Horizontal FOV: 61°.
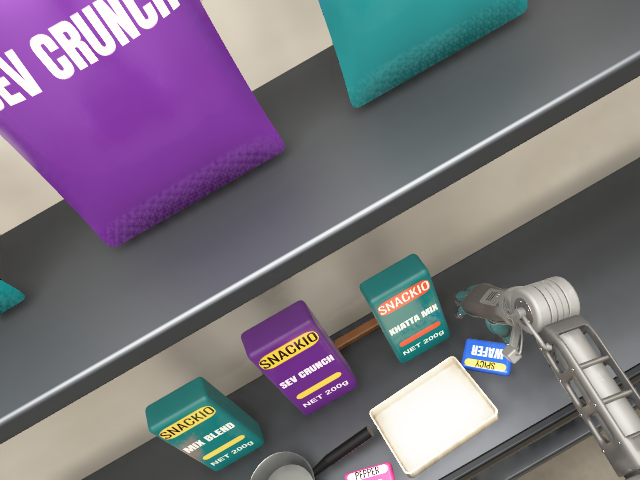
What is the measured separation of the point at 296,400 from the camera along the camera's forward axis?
1063 millimetres

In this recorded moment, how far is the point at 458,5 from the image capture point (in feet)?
1.727

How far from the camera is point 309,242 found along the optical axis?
50.8 centimetres

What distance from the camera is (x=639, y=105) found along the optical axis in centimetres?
121.3

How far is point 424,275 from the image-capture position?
94.3 cm

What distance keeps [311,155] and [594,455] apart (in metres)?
1.554

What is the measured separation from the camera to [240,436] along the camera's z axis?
1.056 m

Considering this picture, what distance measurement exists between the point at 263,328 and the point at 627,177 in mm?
871

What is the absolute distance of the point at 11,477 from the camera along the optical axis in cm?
122.6

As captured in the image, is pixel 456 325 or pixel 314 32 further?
pixel 456 325

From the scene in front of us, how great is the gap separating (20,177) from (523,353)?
91.9 cm

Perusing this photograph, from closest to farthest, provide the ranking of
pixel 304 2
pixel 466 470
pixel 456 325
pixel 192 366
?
pixel 304 2 → pixel 466 470 → pixel 456 325 → pixel 192 366

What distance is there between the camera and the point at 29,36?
0.397 meters

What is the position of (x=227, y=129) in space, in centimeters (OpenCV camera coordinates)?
(-8.9, -10.6, 52.4)

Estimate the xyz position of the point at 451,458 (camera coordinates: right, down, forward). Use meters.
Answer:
(0.236, 0.392, 0.980)

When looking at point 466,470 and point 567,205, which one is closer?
point 466,470

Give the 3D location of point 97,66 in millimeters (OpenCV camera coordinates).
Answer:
(-174, -136, 427)

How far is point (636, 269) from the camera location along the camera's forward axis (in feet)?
3.522

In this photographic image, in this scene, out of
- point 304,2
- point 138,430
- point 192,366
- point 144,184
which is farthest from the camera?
point 138,430

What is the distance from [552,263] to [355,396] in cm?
49.6

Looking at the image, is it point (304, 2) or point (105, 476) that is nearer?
point (304, 2)

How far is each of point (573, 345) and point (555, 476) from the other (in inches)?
44.78

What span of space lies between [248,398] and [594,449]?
1137mm
